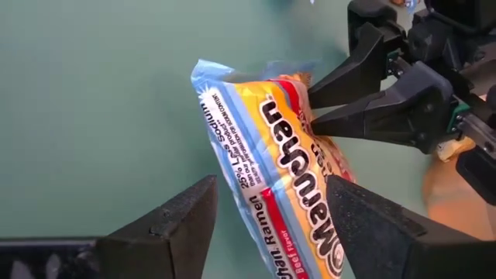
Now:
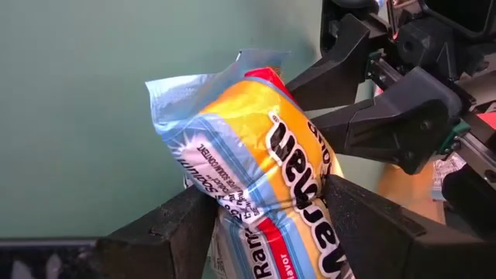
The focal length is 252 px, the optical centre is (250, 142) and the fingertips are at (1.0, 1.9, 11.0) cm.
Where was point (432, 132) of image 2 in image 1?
[435, 114]
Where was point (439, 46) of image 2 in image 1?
[442, 42]
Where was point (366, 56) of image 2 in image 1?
[384, 56]
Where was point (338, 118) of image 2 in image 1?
[355, 108]
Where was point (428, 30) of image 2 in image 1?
[431, 30]
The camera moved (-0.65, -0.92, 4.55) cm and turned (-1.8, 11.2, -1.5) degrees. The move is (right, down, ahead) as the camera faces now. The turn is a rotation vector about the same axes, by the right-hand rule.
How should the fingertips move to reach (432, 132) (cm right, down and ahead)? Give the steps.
Same point in image 1: (435, 114)
Lens distortion: small
Without the rotation = (435, 114) rotated by (1.8, -11.2, 1.5) degrees = (369, 113)
Parallax in x = 369 - 432 = -63 px
Pixels from centre = 369 - 250 = 119 px
Depth = (focal length * move right - pixels from centre * move ahead) / parallax = (252 * (-0.65) - 119 * 4.55) / (-63) = (-163.8 - 541.45) / (-63) = -705.25 / (-63) = 11.2 cm
Right of the camera = (x - centre x) * depth / focal length = (432 - 250) * 11.2 / 252 = 8.1 cm
Down from the camera = (y - centre y) * depth / focal length = (132 - 142) * 11.2 / 252 = -0.4 cm
From the fingertips = (right, down, depth) - fingertips = (8.1, -0.4, 11.2) - (1.0, 1.9, 11.0) = (7.1, -2.3, 0.2) cm
If I closed now, would that point be between the fingertips? no
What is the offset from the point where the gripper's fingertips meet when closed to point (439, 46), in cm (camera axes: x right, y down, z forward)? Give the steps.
Same point in image 1: (442, 42)
Lens distortion: small
Without the rotation = (442, 42) rotated by (1.8, -11.2, 1.5) degrees = (377, 49)
Parallax in x = 377 - 439 = -62 px
Pixels from centre = 377 - 250 = 127 px
Depth = (focal length * move right - pixels from centre * move ahead) / parallax = (252 * (-0.65) - 127 * 4.55) / (-62) = (-163.8 - 577.85) / (-62) = -741.65 / (-62) = 12.0 cm
Right of the camera = (x - centre x) * depth / focal length = (439 - 250) * 12.0 / 252 = 9.0 cm
Down from the camera = (y - centre y) * depth / focal length = (46 - 142) * 12.0 / 252 = -4.6 cm
From the fingertips = (right, down, depth) - fingertips = (9.0, -4.6, 12.0) - (1.0, 1.9, 11.0) = (8.0, -6.5, 1.0) cm
If I closed now, would that point be between the fingertips? no
